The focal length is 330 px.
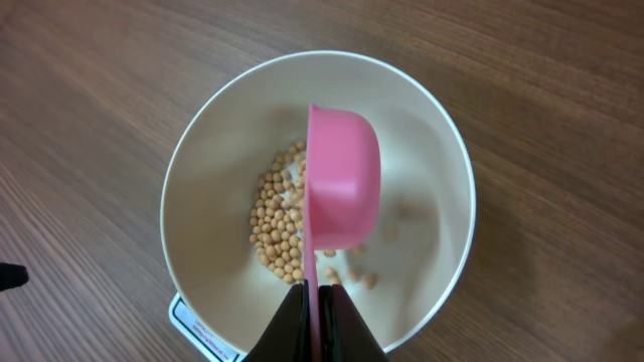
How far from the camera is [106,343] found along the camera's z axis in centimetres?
28.8

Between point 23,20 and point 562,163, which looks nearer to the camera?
point 562,163

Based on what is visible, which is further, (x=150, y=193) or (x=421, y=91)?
(x=150, y=193)

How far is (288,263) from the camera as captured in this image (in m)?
0.22

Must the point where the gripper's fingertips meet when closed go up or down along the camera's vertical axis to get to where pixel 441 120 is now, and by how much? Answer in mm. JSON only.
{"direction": "up", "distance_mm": 65}

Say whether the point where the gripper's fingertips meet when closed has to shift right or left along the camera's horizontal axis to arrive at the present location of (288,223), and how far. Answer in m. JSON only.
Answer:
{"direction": "left", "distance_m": 0.020}

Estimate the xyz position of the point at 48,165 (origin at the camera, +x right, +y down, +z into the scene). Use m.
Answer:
(-0.299, -0.017, 0.357)

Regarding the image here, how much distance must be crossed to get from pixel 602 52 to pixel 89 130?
0.48 m

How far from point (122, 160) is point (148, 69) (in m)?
0.10

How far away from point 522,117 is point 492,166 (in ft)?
0.15

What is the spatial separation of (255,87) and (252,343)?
0.480 feet

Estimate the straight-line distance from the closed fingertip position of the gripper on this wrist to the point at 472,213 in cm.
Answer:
8.8

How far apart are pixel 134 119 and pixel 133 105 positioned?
0.058ft

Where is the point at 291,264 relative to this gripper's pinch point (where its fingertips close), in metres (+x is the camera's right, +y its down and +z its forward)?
(-0.018, 0.021, 0.121)

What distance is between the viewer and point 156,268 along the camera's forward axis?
29.3 cm

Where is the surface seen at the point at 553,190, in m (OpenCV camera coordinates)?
(0.169, 0.007, 0.233)

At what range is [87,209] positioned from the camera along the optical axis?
1.081ft

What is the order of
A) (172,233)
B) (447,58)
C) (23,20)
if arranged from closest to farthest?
(172,233) < (447,58) < (23,20)

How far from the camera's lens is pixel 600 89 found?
242mm

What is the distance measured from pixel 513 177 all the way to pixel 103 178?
1.244ft

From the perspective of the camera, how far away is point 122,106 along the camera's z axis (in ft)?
1.16

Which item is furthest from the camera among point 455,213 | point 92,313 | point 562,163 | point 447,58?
point 92,313

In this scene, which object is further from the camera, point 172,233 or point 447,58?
point 447,58

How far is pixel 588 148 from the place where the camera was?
0.23 metres

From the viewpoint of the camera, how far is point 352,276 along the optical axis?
21.1cm

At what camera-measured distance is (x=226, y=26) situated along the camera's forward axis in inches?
13.53

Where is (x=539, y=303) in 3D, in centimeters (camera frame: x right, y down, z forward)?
(14.9, 8.3, 21.8)
